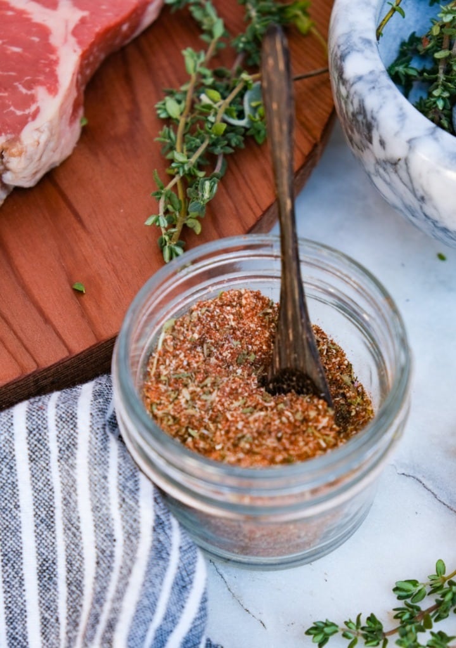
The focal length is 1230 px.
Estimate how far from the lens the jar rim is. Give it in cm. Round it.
Around 28 centimeters
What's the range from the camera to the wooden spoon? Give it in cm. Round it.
Around 30 centimeters
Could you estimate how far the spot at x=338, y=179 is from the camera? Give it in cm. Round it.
Around 41 centimeters
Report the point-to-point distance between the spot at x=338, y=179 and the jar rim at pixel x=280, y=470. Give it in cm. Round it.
Around 16 centimeters
